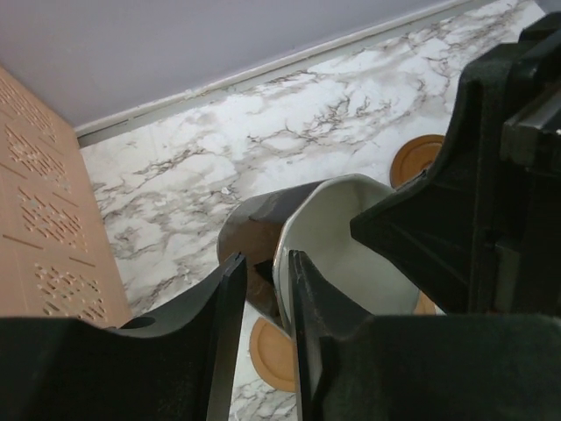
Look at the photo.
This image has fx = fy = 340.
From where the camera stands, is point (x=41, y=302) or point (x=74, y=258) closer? point (x=41, y=302)
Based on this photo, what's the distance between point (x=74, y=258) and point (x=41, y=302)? ~8.0 centimeters
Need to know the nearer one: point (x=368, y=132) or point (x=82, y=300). point (x=82, y=300)
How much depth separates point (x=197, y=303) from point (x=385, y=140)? ~35.5 centimeters
